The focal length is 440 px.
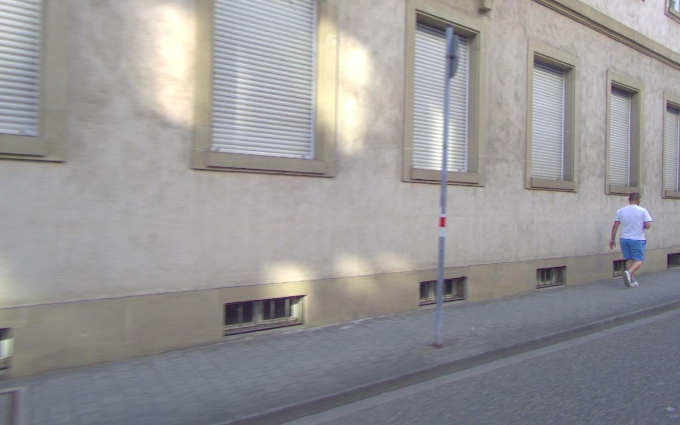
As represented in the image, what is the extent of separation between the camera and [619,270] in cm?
833

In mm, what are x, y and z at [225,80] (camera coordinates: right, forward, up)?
(-1212, 4544, 1344)

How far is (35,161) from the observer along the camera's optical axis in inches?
136

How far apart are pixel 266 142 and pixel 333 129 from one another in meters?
0.82

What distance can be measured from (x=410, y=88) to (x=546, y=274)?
184 inches

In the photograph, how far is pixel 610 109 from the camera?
980 centimetres

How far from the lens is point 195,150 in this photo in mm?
4205

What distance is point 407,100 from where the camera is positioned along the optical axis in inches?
230

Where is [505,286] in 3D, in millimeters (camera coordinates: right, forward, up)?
(2637, 7294, -1147)

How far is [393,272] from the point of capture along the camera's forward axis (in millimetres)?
5807

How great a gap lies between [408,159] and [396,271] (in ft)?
4.69

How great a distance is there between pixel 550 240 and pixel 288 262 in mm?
5427

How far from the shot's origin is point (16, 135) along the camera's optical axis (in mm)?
3320

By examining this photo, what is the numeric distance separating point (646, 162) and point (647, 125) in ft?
2.70

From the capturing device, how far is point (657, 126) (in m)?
11.3

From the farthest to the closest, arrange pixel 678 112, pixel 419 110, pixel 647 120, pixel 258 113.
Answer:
pixel 678 112 > pixel 647 120 > pixel 419 110 > pixel 258 113

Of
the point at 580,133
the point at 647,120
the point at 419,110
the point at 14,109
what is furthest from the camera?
the point at 647,120

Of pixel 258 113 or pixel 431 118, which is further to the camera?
pixel 431 118

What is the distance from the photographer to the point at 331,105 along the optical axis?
5114 mm

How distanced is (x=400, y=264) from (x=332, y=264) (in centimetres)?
113

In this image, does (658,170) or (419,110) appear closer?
(419,110)

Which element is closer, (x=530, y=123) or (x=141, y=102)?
(x=141, y=102)

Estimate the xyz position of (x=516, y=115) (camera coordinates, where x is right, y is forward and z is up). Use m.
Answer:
(2.90, 7.41, 1.55)
